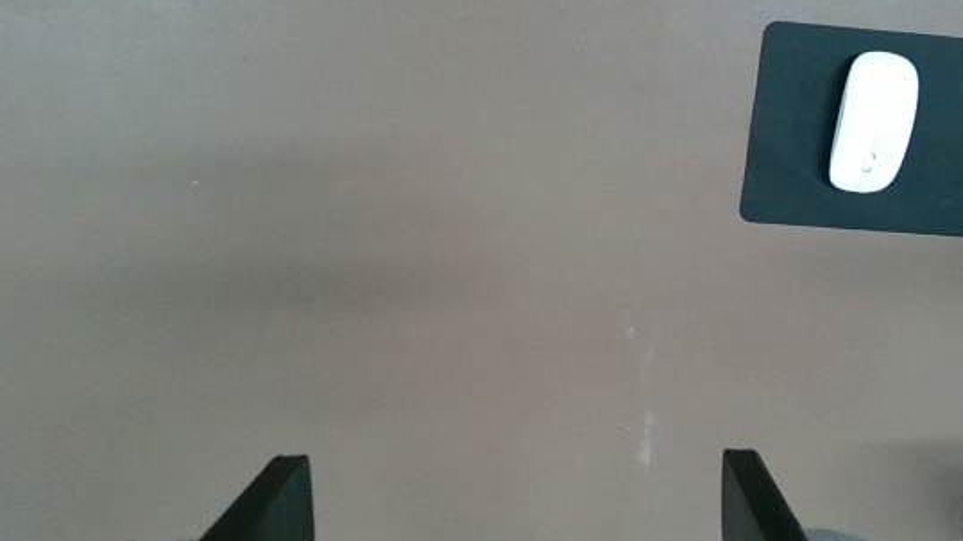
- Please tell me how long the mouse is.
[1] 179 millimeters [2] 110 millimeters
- 2
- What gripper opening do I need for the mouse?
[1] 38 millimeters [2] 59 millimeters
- 2
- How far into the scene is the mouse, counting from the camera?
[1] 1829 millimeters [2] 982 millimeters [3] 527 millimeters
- 3
